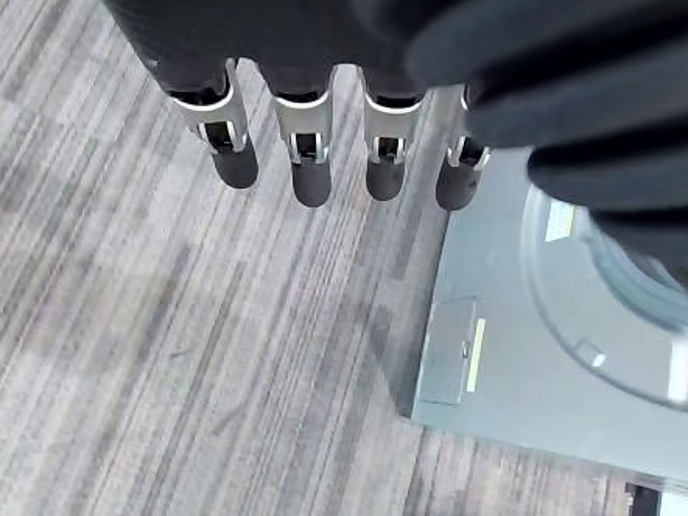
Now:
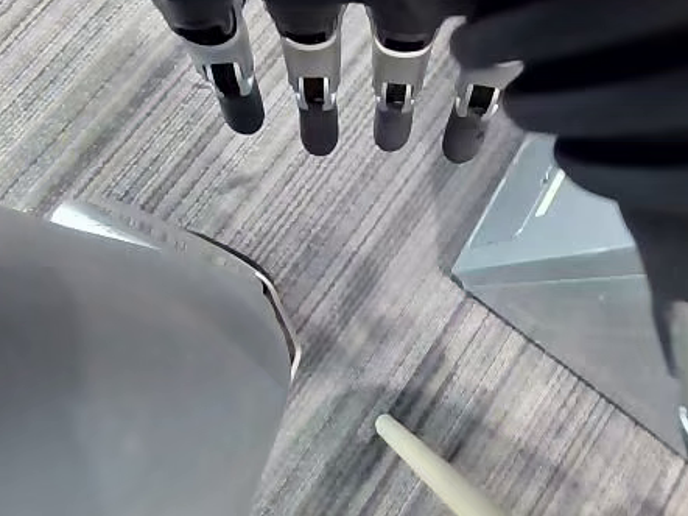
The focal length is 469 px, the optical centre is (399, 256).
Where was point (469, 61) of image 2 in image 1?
on the gripper
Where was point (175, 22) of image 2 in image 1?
on the gripper
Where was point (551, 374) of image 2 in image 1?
[501, 456]
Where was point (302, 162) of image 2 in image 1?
[264, 373]
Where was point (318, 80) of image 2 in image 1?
moved
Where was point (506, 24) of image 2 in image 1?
on the gripper
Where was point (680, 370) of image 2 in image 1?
on the gripper
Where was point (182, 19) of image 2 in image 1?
on the gripper
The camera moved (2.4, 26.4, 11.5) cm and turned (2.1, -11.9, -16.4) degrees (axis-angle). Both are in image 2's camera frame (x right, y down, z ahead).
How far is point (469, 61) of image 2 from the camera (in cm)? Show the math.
Same point in image 1: it moves with the camera, so can't triangulate
Depth by eye ≈ 6.5 cm
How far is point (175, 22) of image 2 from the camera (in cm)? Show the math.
Same point in image 1: it moves with the camera, so can't triangulate
Depth by eye ≈ 9.5 cm
